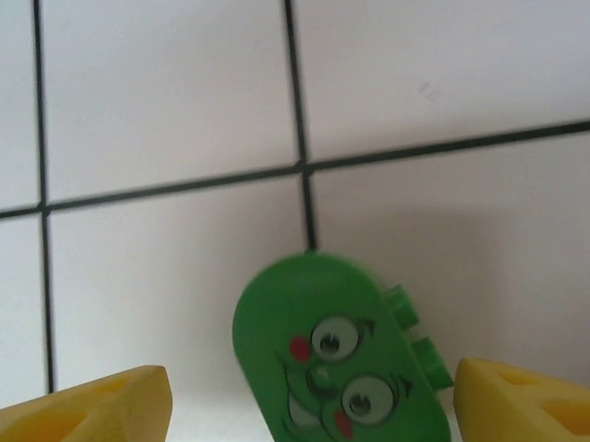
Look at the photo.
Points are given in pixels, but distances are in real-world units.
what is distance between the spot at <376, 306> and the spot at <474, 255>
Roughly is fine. 40 millimeters
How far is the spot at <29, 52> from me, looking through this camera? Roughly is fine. 162 millimeters
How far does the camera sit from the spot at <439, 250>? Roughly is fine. 118 millimeters
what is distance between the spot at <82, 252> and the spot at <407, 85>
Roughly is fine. 125 millimeters
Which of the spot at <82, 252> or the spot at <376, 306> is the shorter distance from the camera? the spot at <376, 306>
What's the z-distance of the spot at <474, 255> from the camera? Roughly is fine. 116 millimeters
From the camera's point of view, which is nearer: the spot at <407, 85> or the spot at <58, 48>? the spot at <407, 85>
